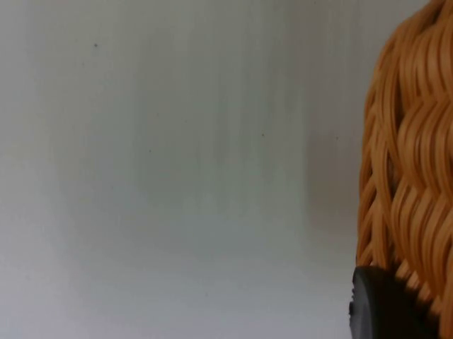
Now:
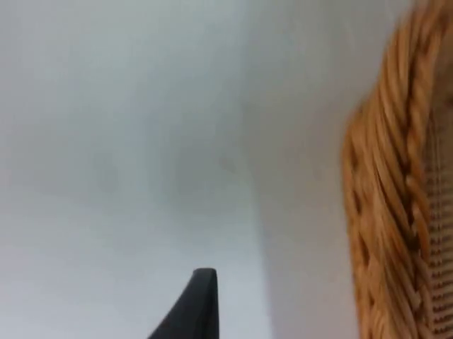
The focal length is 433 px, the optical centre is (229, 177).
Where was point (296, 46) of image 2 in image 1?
out of view
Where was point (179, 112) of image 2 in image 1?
out of view
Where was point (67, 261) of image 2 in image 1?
out of view
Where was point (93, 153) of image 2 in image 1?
out of view
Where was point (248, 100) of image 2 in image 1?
out of view
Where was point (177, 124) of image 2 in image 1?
out of view
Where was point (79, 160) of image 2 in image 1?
out of view
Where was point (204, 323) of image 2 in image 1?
on the gripper
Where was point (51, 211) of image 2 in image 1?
out of view
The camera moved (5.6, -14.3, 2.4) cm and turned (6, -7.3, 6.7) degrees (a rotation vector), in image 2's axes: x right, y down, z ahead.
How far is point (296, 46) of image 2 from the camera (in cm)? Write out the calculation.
In image 1: out of view, so can't triangulate
Depth ≈ 20.2 cm
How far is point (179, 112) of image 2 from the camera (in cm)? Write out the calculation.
In image 1: out of view, so can't triangulate
Depth ≈ 18.9 cm
